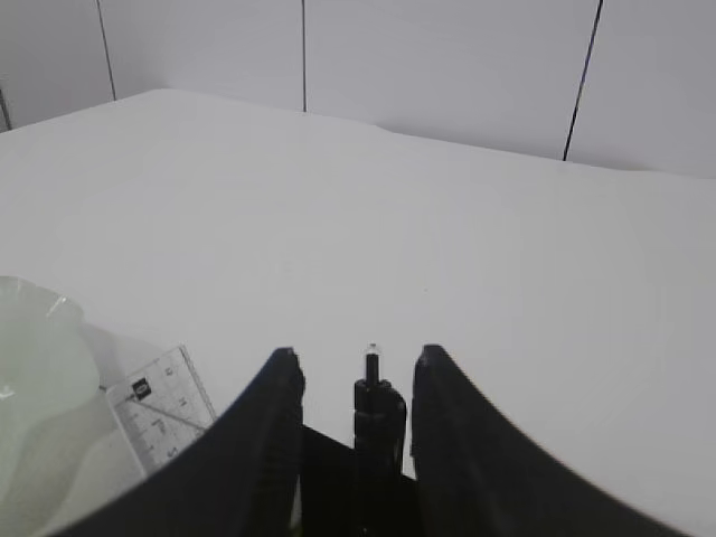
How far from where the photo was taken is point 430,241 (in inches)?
20.21

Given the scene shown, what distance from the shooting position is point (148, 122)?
79.9 centimetres

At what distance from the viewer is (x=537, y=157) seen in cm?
74.5

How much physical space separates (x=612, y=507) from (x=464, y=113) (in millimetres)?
741

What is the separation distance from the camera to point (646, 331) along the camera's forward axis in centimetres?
40.1

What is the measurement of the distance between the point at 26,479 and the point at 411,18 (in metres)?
0.669

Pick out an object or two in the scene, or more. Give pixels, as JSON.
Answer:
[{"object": "clear ruler", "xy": [166, 415]}]

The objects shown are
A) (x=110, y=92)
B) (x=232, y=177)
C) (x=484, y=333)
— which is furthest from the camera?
(x=110, y=92)

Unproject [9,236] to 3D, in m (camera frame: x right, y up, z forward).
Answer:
(-0.312, 0.009, 0.493)

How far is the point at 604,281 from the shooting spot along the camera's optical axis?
0.461 metres

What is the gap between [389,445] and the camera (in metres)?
0.166

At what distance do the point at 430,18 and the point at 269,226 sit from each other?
386mm

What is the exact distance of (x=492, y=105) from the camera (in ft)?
2.433

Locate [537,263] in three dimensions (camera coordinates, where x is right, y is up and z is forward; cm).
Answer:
(15.5, -1.5, 48.2)

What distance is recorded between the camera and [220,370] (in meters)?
0.352

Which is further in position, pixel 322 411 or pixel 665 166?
pixel 665 166

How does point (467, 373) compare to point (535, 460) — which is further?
point (467, 373)

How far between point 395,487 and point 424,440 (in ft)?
0.231
